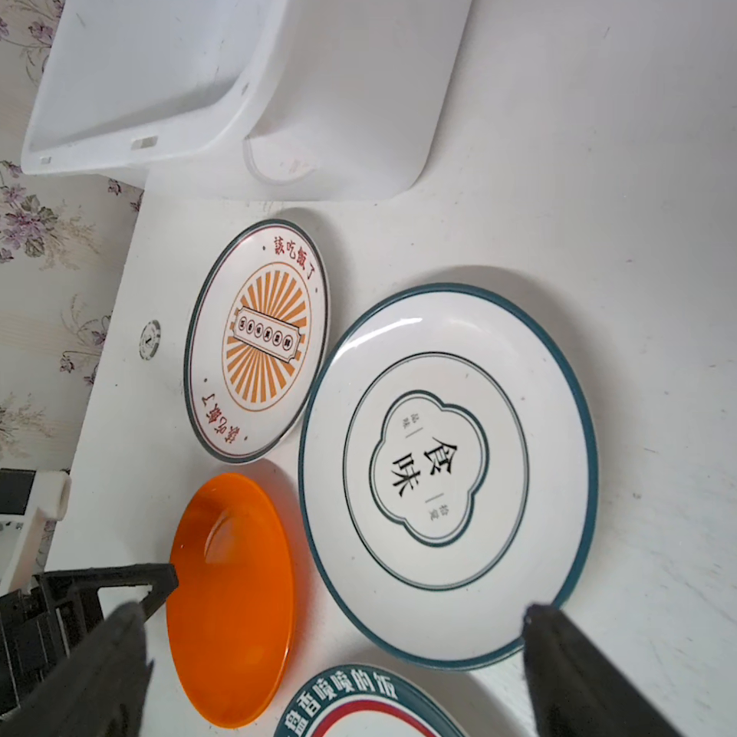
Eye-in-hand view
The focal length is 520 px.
How far back from the lens is the teal-banded plate at [450, 440]? No need to be exact.
Answer: 11 inches.
Depth of the orange plate at [230, 606] from the viewer? No need to be exact.
Answer: 15 inches.
Sideways, where's the teal-banded plate at [450, 440] compared to the fingertips? No need to be exact.
Answer: 3 inches to the right.
